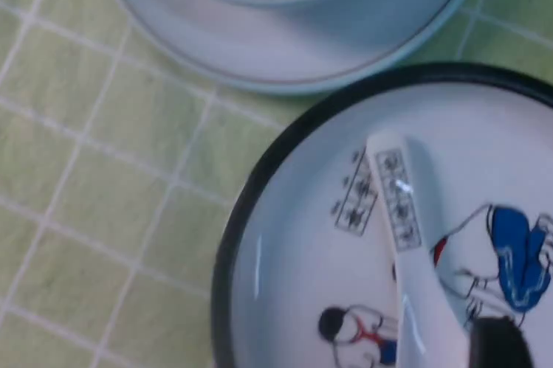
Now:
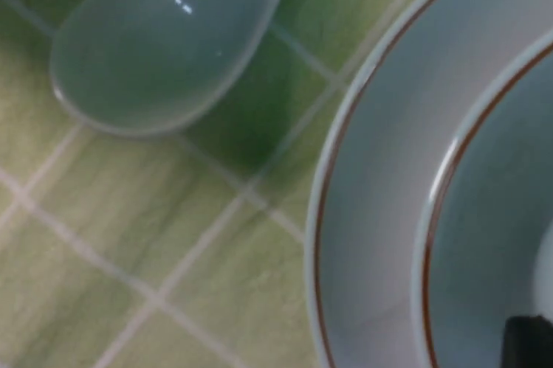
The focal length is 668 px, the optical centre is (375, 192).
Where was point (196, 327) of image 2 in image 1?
[48, 29]
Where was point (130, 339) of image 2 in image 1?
[12, 48]
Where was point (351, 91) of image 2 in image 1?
out of view
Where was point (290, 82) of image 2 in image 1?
out of view
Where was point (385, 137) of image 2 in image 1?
out of view
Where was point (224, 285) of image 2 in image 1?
[58, 0]
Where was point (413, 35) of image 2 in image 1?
out of view
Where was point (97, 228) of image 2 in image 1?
out of view
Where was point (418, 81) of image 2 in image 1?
out of view
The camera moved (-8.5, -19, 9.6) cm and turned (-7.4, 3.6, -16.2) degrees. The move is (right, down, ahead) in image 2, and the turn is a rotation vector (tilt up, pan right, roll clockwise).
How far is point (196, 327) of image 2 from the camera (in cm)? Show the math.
In image 1: (48, 29)
Lens distortion: small
Without the rotation = (48, 29) rotated by (7.4, -3.6, 16.2) degrees = (53, -172)
Shift in y = -172 - 327 = -499 px
Pixels from centre = -172 - 192 = -364 px
Depth = (focal length * move down - pixels from centre * move ahead) / shift = (668 * (-19) - (-364) * 9.6) / (-499) = (-12692 - (-3494.4)) / (-499) = -9197.6 / (-499) = 18.4 cm
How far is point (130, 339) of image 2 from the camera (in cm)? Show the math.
In image 1: (12, 48)
Lens distortion: small
Without the rotation = (12, 48) rotated by (7.4, -3.6, 16.2) degrees = (10, -163)
Shift in y = -163 - 339 = -502 px
Pixels from centre = -163 - 192 = -355 px
Depth = (focal length * move down - pixels from centre * move ahead) / shift = (668 * (-19) - (-355) * 9.6) / (-502) = (-12692 - (-3408)) / (-502) = -9284 / (-502) = 18.5 cm
